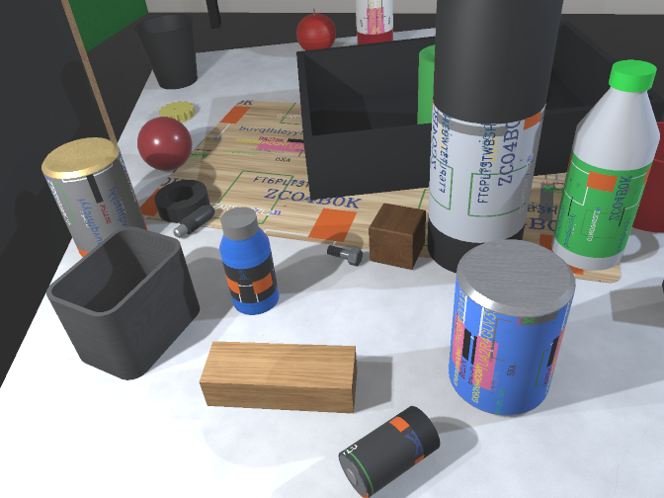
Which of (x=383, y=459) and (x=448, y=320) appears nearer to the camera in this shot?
(x=383, y=459)

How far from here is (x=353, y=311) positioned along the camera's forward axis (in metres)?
0.514

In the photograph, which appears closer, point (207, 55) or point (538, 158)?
point (538, 158)

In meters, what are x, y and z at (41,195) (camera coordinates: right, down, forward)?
(-0.440, -0.081, 0.860)

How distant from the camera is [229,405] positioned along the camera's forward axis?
1.454ft

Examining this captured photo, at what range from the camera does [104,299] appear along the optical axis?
509 mm

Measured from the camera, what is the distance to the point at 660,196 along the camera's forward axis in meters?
0.543

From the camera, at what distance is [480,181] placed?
472mm

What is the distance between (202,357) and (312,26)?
0.661 meters

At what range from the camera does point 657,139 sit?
0.461 metres

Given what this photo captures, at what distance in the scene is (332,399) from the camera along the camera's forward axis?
0.424 metres

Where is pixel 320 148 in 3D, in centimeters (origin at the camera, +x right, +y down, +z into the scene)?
(-1.2, -10.7, 61.4)

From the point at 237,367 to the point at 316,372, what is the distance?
6.1 centimetres

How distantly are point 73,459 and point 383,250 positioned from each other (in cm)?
31.2

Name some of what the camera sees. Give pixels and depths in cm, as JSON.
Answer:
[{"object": "bolt", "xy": [346, 254], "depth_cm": 55.9}, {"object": "bottle", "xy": [248, 262], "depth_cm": 48.1}, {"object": "bin", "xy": [139, 315], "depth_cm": 45.3}, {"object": "cube", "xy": [397, 235], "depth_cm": 53.0}]

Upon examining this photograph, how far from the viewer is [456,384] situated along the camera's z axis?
433 millimetres

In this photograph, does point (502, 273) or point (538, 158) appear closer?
point (502, 273)

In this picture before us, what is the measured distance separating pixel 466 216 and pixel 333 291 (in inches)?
5.42
